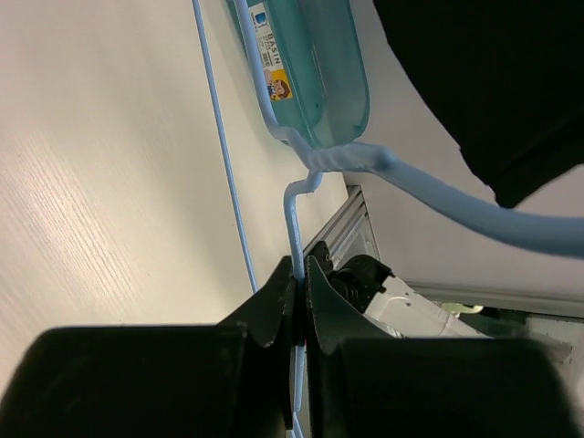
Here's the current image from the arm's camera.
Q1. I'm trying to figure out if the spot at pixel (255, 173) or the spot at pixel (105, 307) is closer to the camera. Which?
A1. spot at pixel (105, 307)

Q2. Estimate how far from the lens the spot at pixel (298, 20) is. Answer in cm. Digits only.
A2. 64.5

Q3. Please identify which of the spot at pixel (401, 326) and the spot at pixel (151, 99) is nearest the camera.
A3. spot at pixel (151, 99)

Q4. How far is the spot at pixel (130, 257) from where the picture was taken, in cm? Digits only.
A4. 37.4

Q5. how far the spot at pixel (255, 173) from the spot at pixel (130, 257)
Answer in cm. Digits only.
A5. 22.8

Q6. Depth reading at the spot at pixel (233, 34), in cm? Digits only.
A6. 50.3

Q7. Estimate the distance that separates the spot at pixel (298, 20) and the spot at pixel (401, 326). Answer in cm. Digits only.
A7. 55.3

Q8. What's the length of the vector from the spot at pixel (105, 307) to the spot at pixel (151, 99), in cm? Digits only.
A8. 22.8

